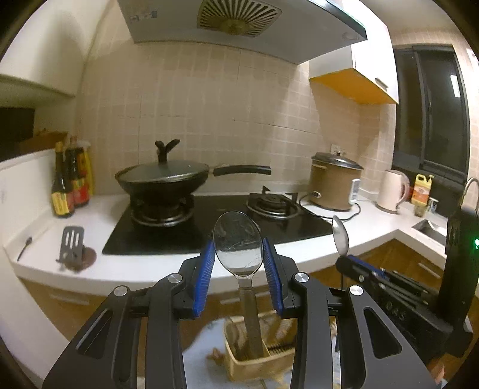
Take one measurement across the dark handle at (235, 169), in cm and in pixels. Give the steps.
True span ≈ 17.2 cm
Endpoints: (212, 170), (270, 169)
Span in pixels = sqrt((270 - 212)^2 + (170 - 169)^2) = 58 px
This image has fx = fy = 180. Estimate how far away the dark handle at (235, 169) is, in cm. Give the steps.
Depth = focal length * true span / span in pixels = 180 * 17.2 / 58 = 53.4 cm
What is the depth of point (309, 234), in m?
0.533
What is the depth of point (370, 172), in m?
1.044
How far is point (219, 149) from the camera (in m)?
0.848
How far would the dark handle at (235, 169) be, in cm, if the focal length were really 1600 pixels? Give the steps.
Depth = focal length * true span / span in pixels = 1600 * 17.2 / 58 = 474.5 cm
